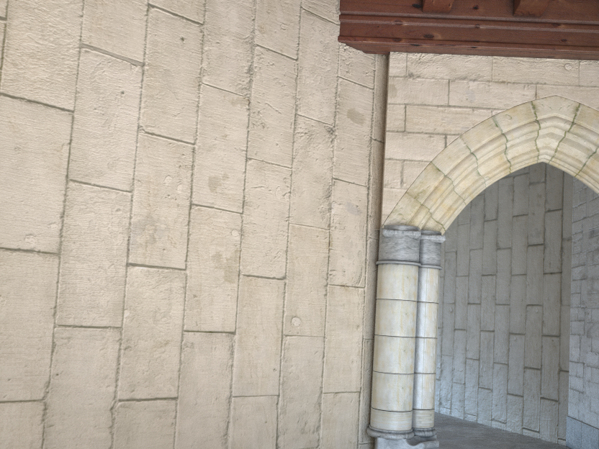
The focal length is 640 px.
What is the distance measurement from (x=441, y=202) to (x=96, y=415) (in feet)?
8.21

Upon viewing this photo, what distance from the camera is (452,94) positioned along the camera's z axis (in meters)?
4.23

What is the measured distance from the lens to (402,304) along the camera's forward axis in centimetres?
400

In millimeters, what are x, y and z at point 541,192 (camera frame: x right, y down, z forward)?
(2675, -355, 7002)

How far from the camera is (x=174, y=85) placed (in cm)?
344

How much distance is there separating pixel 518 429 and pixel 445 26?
4664 mm

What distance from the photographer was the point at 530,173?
719cm

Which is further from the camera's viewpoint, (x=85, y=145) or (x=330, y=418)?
(x=330, y=418)

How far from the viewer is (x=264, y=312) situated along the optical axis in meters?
3.68

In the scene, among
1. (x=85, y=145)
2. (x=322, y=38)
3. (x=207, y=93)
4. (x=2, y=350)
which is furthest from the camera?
(x=322, y=38)

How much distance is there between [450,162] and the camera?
417 centimetres

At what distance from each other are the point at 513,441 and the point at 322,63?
14.5ft

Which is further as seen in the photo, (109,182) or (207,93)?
(207,93)

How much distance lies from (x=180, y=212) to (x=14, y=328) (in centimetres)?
99

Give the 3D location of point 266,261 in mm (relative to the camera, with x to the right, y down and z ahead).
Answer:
(-190, 217, 3719)

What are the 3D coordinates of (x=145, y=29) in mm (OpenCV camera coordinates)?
(-791, -1000, 3364)

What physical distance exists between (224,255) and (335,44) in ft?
5.29

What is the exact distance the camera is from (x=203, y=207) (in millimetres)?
3489

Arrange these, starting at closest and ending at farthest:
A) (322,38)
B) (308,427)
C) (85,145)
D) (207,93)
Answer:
(85,145)
(207,93)
(308,427)
(322,38)

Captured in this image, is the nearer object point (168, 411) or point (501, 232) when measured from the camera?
point (168, 411)

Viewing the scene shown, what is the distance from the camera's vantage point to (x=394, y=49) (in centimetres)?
425

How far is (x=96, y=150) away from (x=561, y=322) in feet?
17.0

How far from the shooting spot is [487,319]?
7516 millimetres
